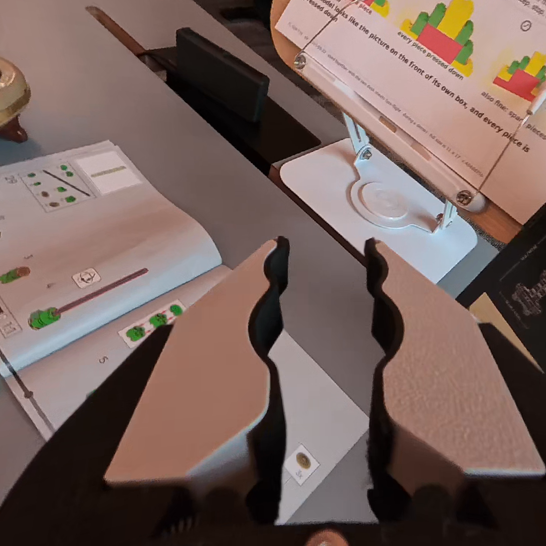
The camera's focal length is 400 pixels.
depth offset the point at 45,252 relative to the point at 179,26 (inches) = -11
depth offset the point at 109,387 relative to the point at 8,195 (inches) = -12
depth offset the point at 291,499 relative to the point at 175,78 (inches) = -11
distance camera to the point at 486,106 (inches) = 11
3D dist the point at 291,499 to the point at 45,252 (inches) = 11
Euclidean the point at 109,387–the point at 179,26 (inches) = 27
